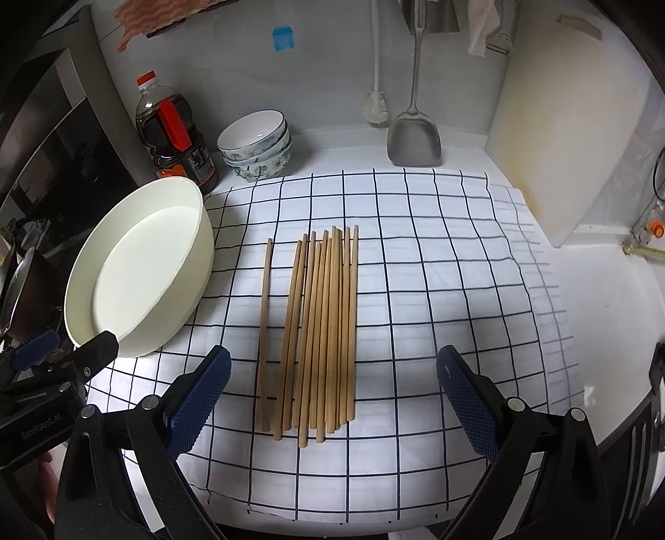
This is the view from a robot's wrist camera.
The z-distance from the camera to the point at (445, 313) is 266 mm.
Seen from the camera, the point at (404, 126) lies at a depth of 336 mm.
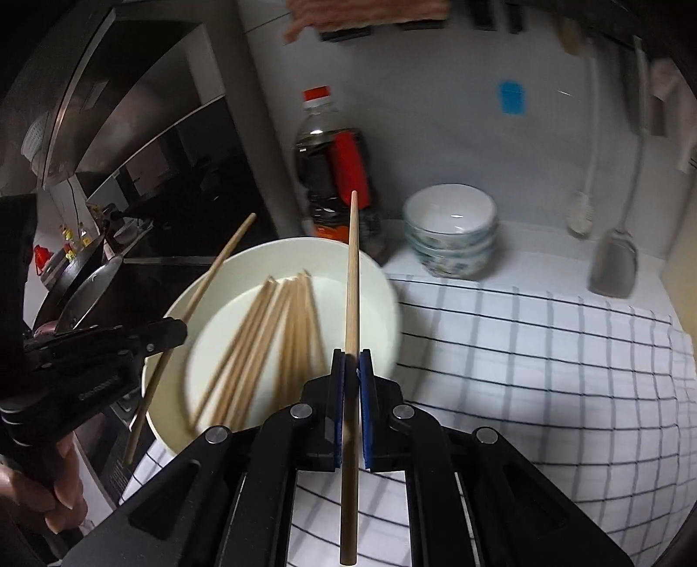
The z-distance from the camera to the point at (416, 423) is 73 mm.
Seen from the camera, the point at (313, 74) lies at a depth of 280 mm.
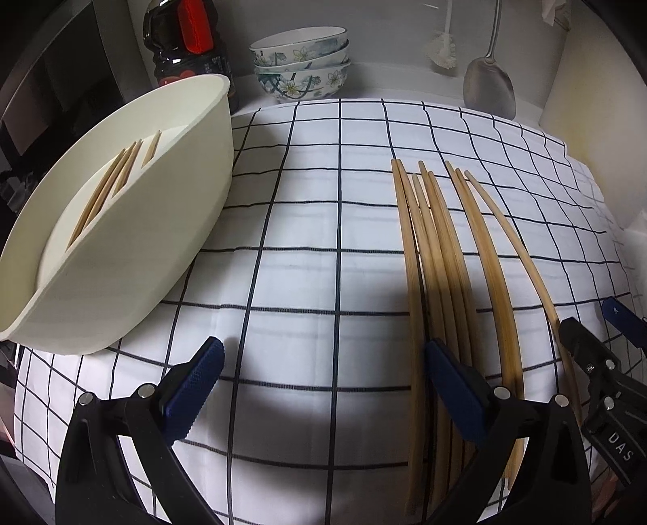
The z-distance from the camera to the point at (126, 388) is 102 mm.
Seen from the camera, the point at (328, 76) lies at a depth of 211 mm.
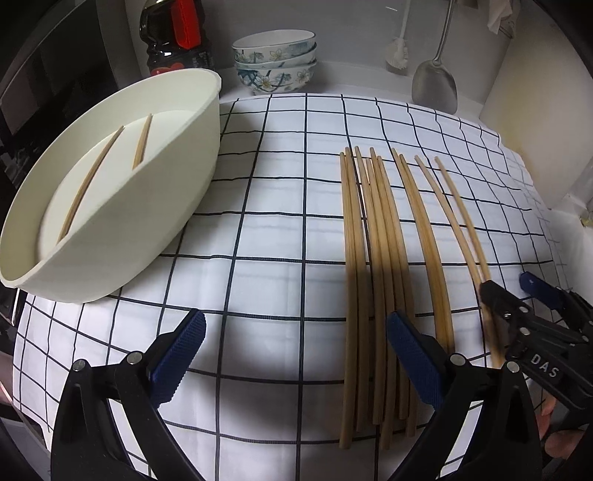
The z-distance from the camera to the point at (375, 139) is 227 mm.
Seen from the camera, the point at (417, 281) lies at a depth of 144 mm.
